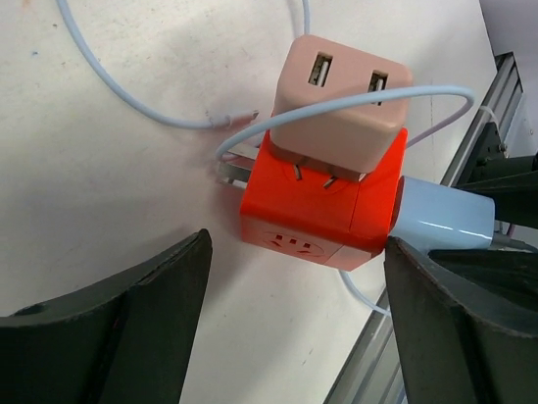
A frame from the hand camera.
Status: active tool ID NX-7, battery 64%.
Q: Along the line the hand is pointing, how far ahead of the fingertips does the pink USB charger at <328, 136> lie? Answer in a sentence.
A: The remaining forward travel before the fingers are even with the pink USB charger at <328, 136> is 1.7 centimeters.
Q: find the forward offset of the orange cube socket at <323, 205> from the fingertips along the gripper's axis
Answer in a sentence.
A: The remaining forward travel before the fingers are even with the orange cube socket at <323, 205> is 1.2 centimeters.
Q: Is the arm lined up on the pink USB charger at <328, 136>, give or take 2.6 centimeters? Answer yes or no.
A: No
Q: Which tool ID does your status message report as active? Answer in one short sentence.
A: The active tool ID is NX-7.
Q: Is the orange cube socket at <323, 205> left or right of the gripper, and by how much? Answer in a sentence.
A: To line the gripper up with the orange cube socket at <323, 205>, it needs to move 1.0 centimeters right.
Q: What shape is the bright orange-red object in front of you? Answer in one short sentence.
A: It is shaped like a cube.
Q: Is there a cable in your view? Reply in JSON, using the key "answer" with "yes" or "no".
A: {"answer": "yes"}
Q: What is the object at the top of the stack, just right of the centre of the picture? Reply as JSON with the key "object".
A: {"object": "USB charger"}
